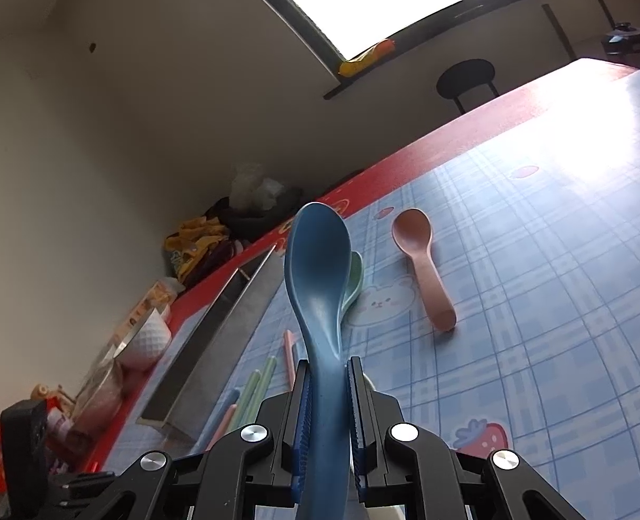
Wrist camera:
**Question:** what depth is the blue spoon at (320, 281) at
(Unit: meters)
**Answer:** About 0.139 m.

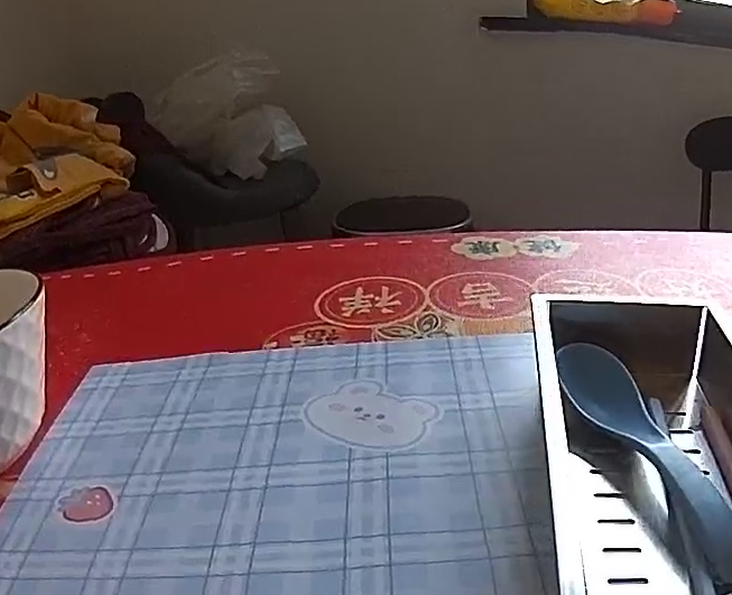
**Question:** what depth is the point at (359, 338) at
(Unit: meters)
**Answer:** About 0.401 m.

